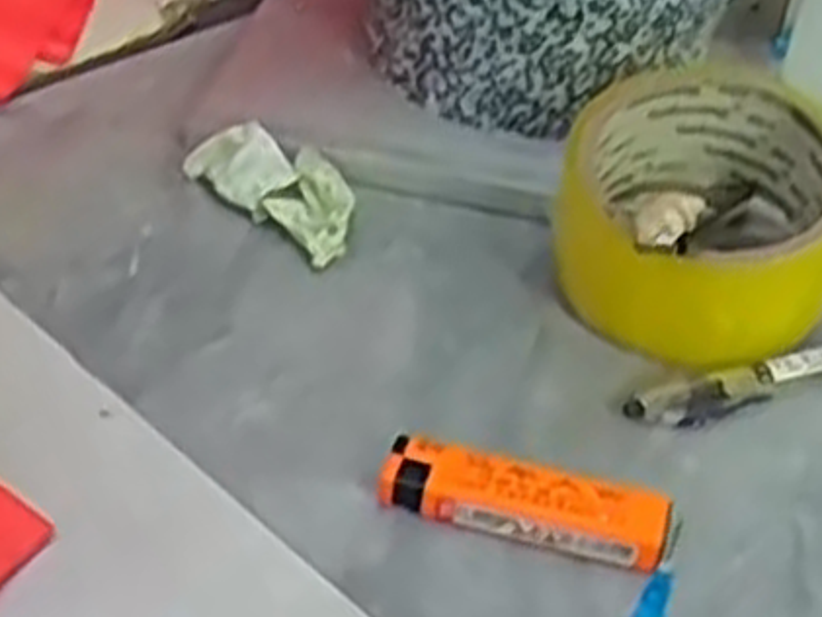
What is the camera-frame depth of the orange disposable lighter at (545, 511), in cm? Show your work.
Opposite edges: (379, 469), (674, 538)
Real size across the line of sight ≈ 8.4 cm
Size in pixels = √((674 − 379)² + (538 − 469)²) = 303 px
Focal length ≈ 1490 px
Distance = focal length × real size / size in pixels = 1490 × 8.4 / 303 = 41.3 cm
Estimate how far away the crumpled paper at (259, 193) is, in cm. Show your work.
Opposite edges: (196, 145), (345, 251)
Real size across the line of sight ≈ 6.4 cm
Size in pixels = √((345 − 196)² + (251 − 145)²) = 183 px
Distance = focal length × real size / size in pixels = 1490 × 6.4 / 183 = 52.1 cm
